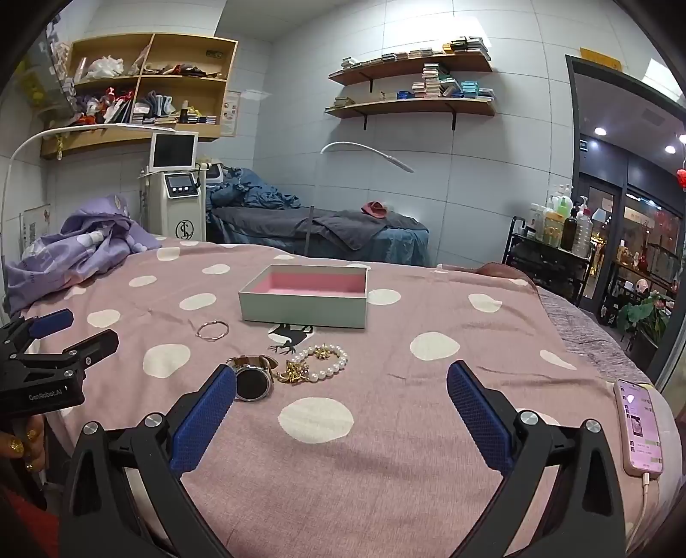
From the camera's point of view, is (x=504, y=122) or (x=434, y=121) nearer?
(x=504, y=122)

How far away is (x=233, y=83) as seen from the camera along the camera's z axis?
2.11 m

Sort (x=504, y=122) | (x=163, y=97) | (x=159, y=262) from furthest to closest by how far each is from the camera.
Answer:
(x=163, y=97), (x=504, y=122), (x=159, y=262)

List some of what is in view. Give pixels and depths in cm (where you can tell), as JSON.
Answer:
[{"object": "pearl bracelet", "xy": [328, 363]}, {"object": "cable", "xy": [645, 489]}, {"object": "thin bangle", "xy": [212, 331]}, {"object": "wristwatch", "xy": [253, 380], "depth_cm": 23.2}]

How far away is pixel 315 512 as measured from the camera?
12.6cm

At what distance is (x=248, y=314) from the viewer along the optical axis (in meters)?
0.39

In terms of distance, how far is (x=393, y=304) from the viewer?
17.80 inches

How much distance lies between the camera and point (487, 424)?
7.0 centimetres

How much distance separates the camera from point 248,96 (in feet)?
7.59

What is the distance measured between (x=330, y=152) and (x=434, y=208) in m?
0.99

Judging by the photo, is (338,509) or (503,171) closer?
(338,509)

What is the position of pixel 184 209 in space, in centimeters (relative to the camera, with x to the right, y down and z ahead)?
(-97.8, -49.0, 135.7)

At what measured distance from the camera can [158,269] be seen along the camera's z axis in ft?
1.78

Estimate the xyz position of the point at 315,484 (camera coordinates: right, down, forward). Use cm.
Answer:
(-1.9, 13.6, 14.6)

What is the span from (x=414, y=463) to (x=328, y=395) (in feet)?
0.36

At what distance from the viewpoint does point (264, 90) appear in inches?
92.56

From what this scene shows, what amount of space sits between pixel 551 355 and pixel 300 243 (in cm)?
111.6

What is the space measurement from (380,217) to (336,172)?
996mm
